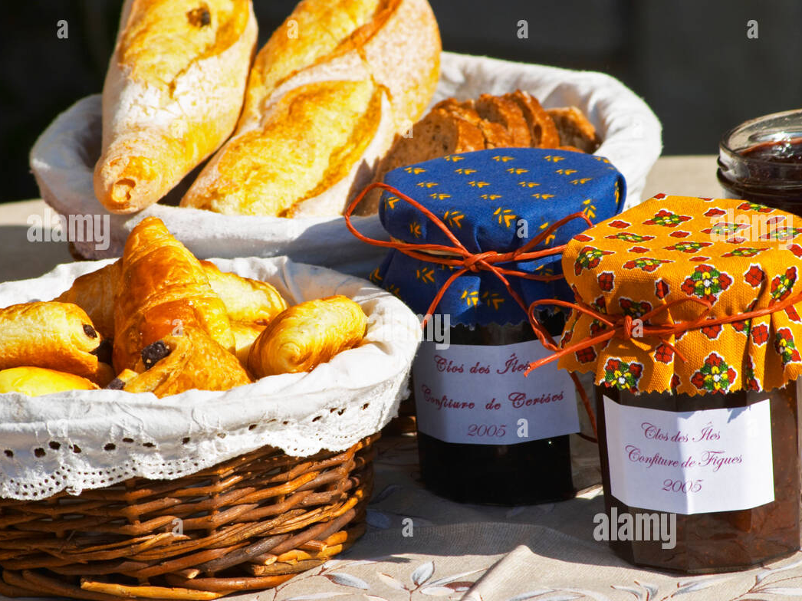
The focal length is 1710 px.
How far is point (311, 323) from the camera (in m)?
0.628
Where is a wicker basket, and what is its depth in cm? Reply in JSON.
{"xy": [179, 530], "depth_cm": 60.8}
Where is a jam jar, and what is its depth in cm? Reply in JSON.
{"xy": [698, 378], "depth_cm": 58.7}
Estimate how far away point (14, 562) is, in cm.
62.5
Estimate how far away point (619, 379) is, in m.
0.593
